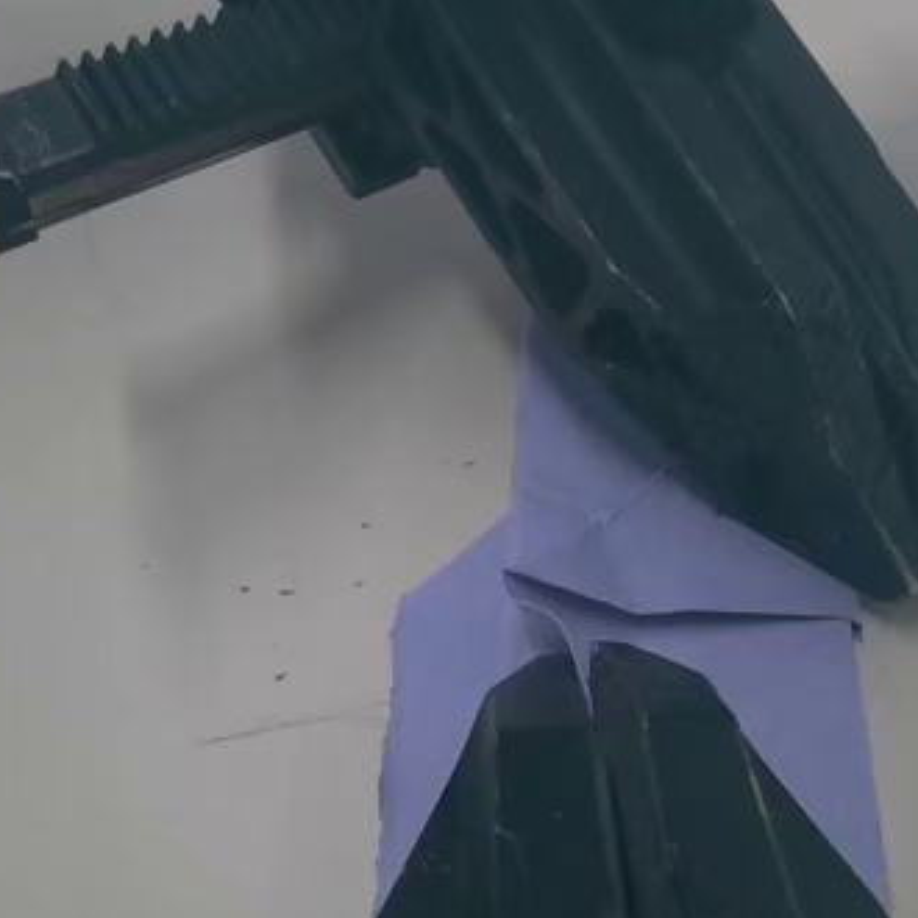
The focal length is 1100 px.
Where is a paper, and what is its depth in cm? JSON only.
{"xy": [602, 554], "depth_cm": 10.8}
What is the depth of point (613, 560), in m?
0.108
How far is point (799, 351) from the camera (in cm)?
9.4
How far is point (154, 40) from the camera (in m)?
0.103
